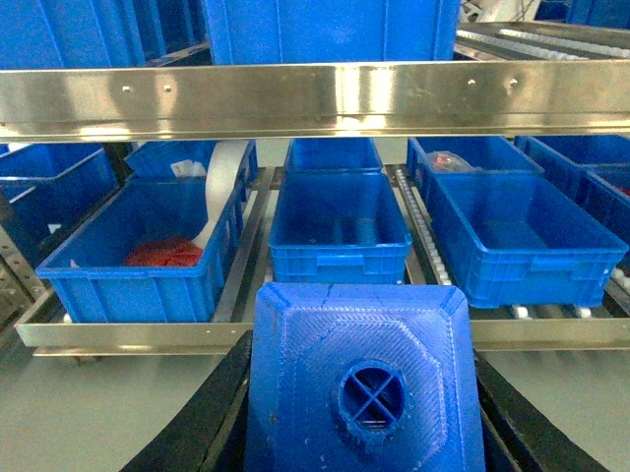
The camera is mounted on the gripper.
<question>What distance is the spot at pixel x=70, y=47 from the camera at?
A. 517.0 centimetres
B. 246.0 centimetres
C. 117.1 centimetres
D. 55.7 centimetres</question>
<answer>D</answer>
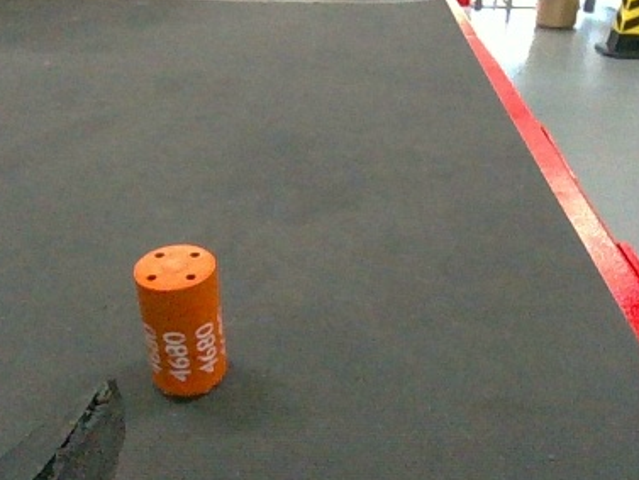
<question>What distance is the spot at pixel x=553, y=192 from the camera at?
A. 201.3 centimetres
B. 358.4 centimetres
C. 63.5 centimetres
D. 113.0 centimetres</question>
<answer>C</answer>
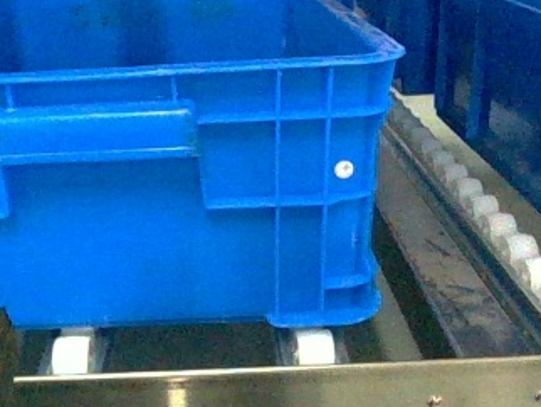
<question>What distance is the spot at pixel x=128, y=396 from the camera at?
A. 49.6 centimetres
B. 34.0 centimetres</question>
<answer>B</answer>
